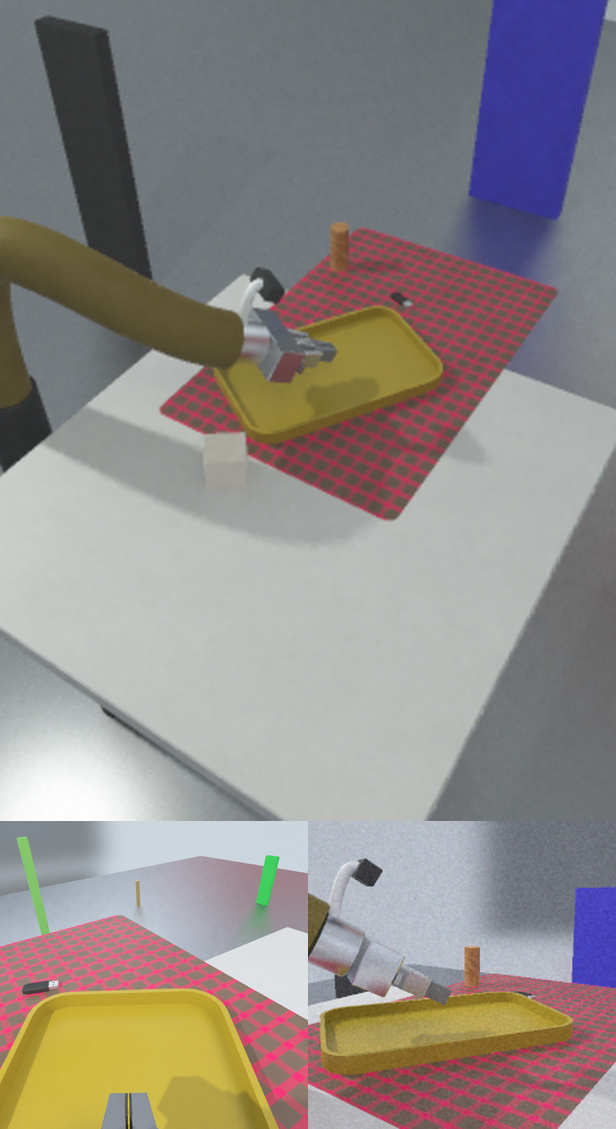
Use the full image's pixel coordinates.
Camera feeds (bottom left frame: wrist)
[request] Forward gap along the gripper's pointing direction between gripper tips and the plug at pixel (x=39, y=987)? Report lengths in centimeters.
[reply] 18.6 centimeters
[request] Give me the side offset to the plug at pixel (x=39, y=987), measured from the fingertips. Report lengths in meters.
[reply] 0.108 meters to the left
